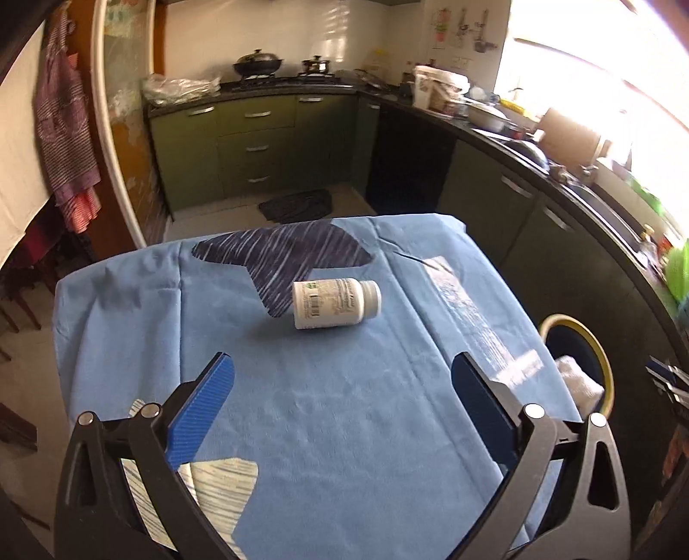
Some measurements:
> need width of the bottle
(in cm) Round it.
5 cm
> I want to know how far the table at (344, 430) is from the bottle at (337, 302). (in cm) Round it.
12 cm
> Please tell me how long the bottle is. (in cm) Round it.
9 cm
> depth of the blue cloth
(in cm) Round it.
21 cm
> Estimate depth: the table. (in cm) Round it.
20 cm
